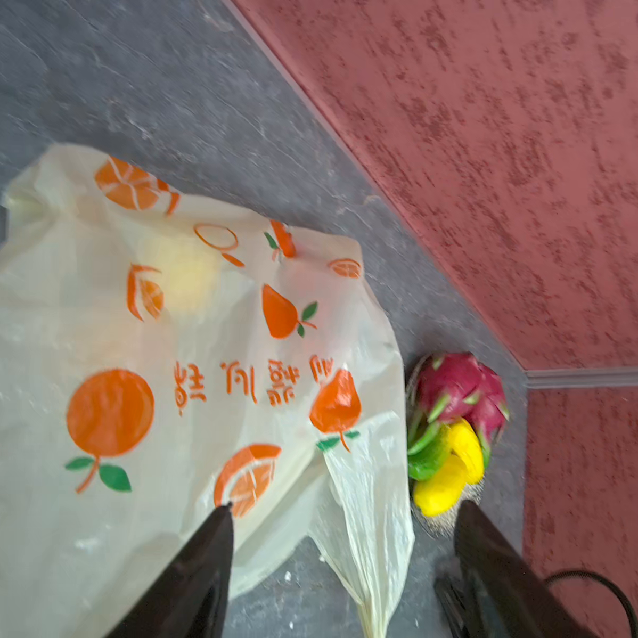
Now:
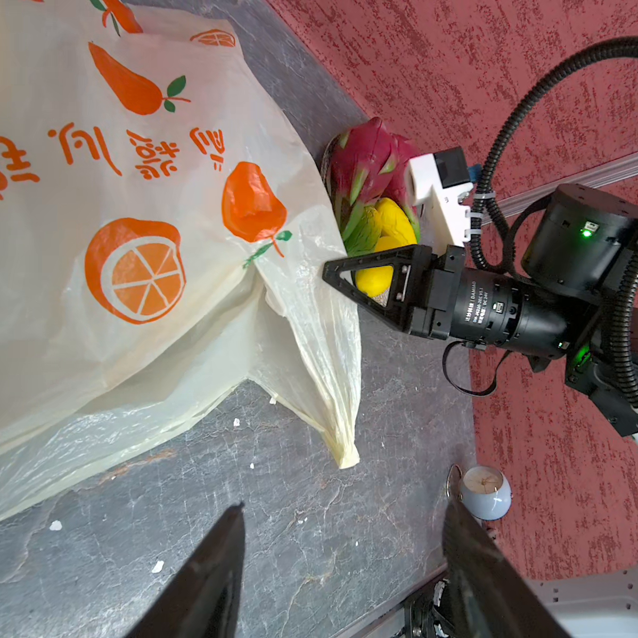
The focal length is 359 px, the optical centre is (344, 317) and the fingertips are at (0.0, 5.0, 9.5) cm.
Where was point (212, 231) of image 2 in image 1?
[300, 430]
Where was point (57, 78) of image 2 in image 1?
[238, 324]
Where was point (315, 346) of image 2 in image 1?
[363, 538]
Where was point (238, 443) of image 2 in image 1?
[284, 598]
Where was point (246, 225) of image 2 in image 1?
[325, 416]
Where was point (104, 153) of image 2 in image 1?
[251, 389]
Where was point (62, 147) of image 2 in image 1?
[226, 379]
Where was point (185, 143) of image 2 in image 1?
[304, 369]
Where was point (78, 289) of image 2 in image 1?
[207, 501]
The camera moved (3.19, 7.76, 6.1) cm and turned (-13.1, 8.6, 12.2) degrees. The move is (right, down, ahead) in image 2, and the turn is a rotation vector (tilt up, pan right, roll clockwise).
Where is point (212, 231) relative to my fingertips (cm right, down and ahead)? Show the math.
Same point in image 1: (300, 430)
Lens distortion: small, but non-square pixels can throw off triangulation
Depth by eye ≈ 21.7 cm
Right of the camera ≈ -8.0 cm
Down from the camera ≈ -4.9 cm
Offset = (right, down, depth) - fingertips = (-8.0, -4.9, 21.7) - (0.0, 5.0, 9.5) = (-8.0, -9.9, 12.2) cm
Is that point where the fingertips would close? no
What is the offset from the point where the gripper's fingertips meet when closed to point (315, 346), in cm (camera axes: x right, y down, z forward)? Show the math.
Same point in image 1: (363, 538)
Lens distortion: small, but non-square pixels can throw off triangulation
Depth by eye ≈ 27.6 cm
Right of the camera = (x - centre x) * depth / focal length = (315 - 344) * 27.6 / 359 = -2.2 cm
Down from the camera = (y - centre y) * depth / focal length = (346 - 317) * 27.6 / 359 = 2.2 cm
Offset = (right, down, depth) - fingertips = (-2.2, 2.2, 27.6) - (0.0, 5.0, 9.5) = (-2.2, -2.8, 18.1) cm
Is that point where the fingertips would close? no
